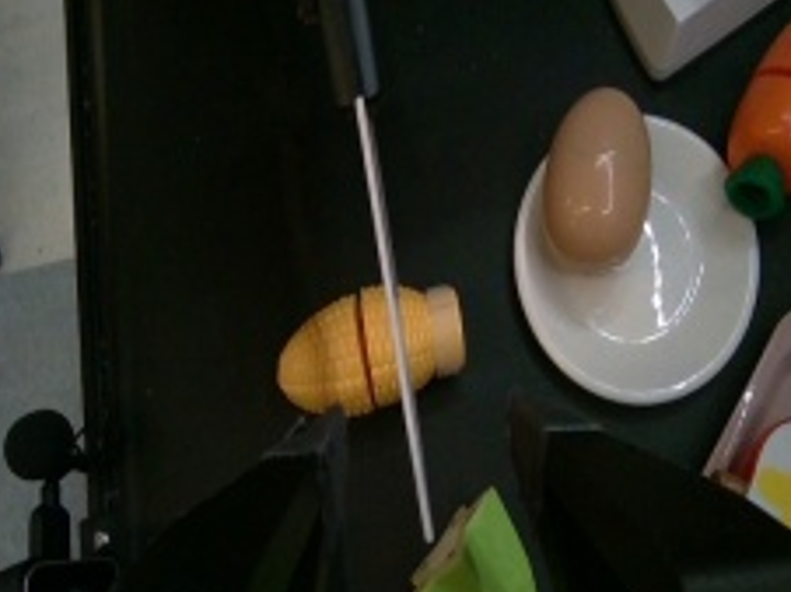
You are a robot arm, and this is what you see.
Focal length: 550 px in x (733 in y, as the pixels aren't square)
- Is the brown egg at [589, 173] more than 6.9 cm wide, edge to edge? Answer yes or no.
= No
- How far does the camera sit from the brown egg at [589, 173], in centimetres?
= 21.6
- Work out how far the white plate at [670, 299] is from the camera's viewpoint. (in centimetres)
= 23.7
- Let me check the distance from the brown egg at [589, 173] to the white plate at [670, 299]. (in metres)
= 0.059
